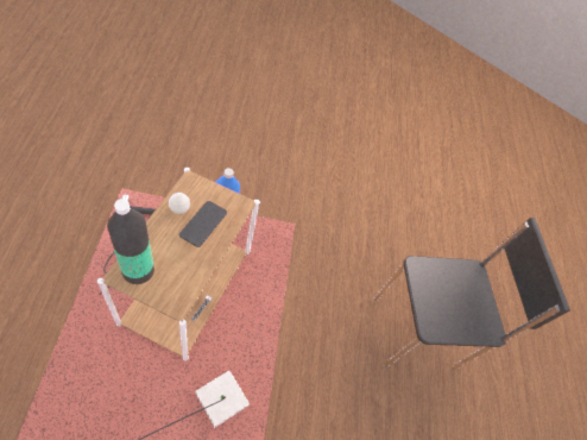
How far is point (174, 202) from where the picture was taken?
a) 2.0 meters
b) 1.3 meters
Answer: b)
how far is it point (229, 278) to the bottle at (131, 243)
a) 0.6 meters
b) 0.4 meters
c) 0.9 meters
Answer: a)
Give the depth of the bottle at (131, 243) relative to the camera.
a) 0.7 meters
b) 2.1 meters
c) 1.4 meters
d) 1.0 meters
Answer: d)
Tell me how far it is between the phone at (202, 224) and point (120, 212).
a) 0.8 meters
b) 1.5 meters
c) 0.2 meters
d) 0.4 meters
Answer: d)
